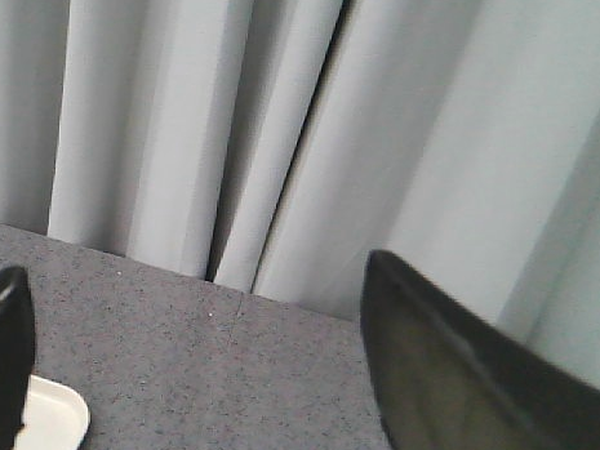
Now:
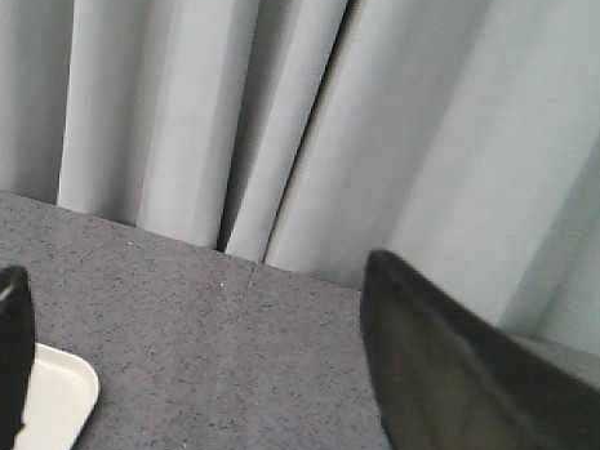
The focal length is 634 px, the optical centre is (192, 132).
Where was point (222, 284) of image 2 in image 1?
[211, 314]
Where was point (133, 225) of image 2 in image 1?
[123, 255]
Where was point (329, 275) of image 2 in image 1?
[317, 304]
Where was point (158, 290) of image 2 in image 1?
[147, 320]
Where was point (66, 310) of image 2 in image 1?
[56, 340]
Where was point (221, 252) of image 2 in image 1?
[210, 281]
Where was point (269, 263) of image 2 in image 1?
[257, 293]
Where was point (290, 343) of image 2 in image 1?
[279, 372]
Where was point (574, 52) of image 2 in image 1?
[549, 86]
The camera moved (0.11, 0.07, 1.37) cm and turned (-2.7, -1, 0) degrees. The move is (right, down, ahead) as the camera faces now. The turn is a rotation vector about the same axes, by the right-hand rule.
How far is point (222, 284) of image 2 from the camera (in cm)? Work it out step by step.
Same point in image 1: (211, 314)
Lens distortion: small
With the camera's turn undone = (211, 314) rotated by (2.7, 1, 0) degrees = (222, 282)
Disparity in y = 282 - 284 = -2 px, too small to triangulate
Depth by eye ~ 63.2 cm
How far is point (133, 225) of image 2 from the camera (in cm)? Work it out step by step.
Same point in image 1: (123, 255)
Lens distortion: small
With the camera's turn undone = (123, 255) rotated by (2.7, 1, 0) degrees = (135, 224)
Disparity in x = 135 - 133 = 2 px, too small to triangulate
Depth by eye ~ 72.6 cm
